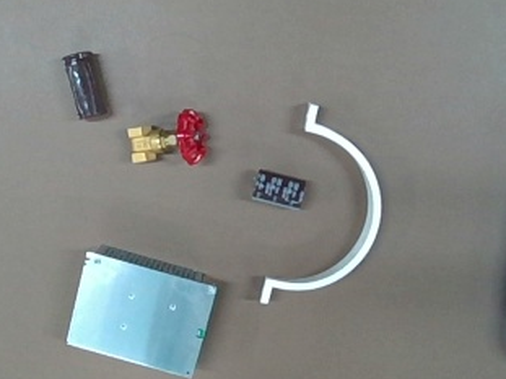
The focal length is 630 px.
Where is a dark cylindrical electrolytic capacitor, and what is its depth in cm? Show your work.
Position in the image: (80, 65)
Edge pixels: (79, 52), (93, 119)
Size in pixels = sqrt((93 - 79)**2 + (119 - 52)**2) = 68 px
Physical size ~ 6.4 cm
Distance = focal length * physical size / size in pixels = 630 * 6.4 / 68 = 59.3 cm
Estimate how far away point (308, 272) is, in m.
0.63
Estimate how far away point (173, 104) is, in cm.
61.7
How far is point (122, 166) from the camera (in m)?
0.63
